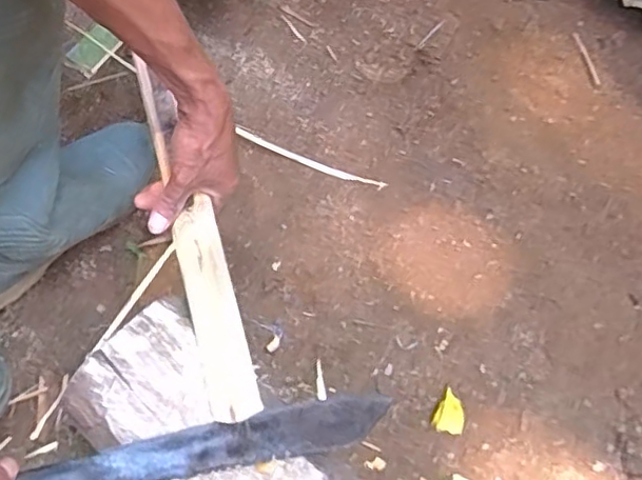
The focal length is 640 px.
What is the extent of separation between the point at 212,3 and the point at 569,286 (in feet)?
1.74

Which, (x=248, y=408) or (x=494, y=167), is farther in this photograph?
(x=494, y=167)

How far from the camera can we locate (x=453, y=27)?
2.778 feet

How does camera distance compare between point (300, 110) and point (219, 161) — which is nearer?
point (219, 161)

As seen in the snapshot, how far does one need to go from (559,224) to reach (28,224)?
577 millimetres

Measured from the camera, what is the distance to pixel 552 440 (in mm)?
716

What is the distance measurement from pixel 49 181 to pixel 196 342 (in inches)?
7.51

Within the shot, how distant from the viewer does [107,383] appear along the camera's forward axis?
1.608ft

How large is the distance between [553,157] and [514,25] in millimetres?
183

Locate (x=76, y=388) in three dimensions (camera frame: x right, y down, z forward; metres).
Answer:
(-0.193, 0.116, 0.492)

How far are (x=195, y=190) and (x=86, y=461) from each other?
0.23m

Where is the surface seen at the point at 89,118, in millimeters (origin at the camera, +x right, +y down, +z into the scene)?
(-272, -142, 707)

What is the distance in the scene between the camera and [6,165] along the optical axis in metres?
0.48

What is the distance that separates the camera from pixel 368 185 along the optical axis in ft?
2.47

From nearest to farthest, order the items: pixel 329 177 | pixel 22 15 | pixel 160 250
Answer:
pixel 22 15
pixel 160 250
pixel 329 177

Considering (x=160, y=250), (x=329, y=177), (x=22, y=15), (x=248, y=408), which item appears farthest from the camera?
(x=329, y=177)

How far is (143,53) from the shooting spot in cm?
42.7

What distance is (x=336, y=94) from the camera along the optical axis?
2.596 feet

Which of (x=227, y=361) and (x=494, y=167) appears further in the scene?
(x=494, y=167)

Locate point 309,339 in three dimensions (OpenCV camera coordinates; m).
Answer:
(-0.018, 0.098, 0.687)

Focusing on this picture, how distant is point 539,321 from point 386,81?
32.0cm

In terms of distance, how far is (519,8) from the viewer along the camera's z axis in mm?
873

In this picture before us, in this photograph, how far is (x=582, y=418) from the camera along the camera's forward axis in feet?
2.41
